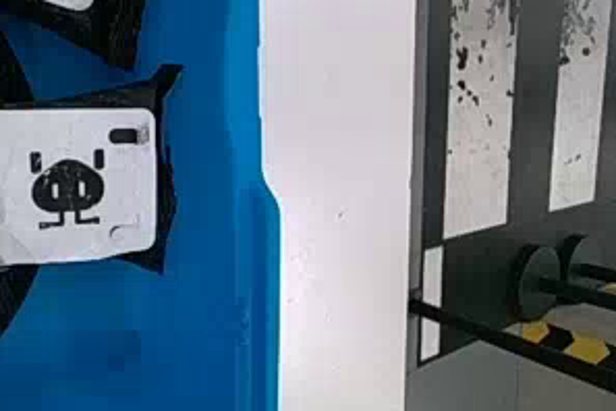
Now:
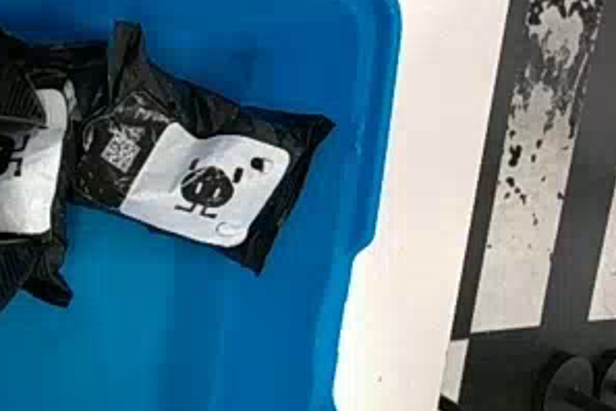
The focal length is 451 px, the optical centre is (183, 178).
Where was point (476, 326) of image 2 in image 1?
[447, 232]
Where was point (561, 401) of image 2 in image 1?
[533, 290]
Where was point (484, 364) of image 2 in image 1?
[460, 267]
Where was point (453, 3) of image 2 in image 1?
out of view
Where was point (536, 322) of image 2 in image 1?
[502, 220]
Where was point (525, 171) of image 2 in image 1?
[474, 72]
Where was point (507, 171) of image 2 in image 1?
[456, 74]
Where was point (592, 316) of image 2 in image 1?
[552, 207]
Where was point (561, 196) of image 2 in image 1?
[510, 93]
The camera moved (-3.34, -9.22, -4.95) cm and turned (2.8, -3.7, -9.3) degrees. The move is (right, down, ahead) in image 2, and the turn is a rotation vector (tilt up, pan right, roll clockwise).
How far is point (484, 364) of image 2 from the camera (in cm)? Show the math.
Same point in image 1: (460, 267)
Lens distortion: small
Corrected for the turn = (460, 267) rotated by (-2.8, 3.7, 9.3) degrees = (485, 343)
Disparity in y = 343 - 364 = -21 px
Pixels from centre = 343 - 178 = 165 px
Depth = (focal length · move down - pixels from centre · move ahead) / disparity = (451 · (-9.22) - 165 · (-4.95)) / (-21) = (-4158.22 - (-816.75)) / (-21) = -3341.47 / (-21) = 159.1 cm
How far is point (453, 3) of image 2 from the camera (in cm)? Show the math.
Same point in image 1: out of view, so can't triangulate
Depth ≈ 30.7 cm
